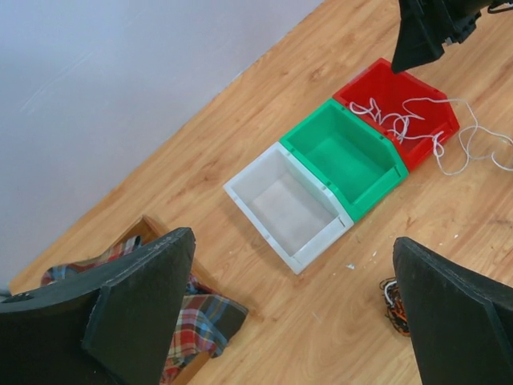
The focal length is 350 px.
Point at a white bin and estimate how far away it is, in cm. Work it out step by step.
Pixel: (296, 212)
Edge pixels: (253, 161), (326, 249)
Span in the image = sqrt((326 - 253)^2 + (249 - 161)^2) = 114 px
Physical span: about 18.6 cm
Distance = focal length * physical span / span in the image = 350 * 18.6 / 114 = 57.1 cm
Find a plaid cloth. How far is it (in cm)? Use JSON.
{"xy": [211, 320], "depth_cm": 44.9}
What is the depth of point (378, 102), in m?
0.640
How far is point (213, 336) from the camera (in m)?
0.436
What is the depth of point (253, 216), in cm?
53.4
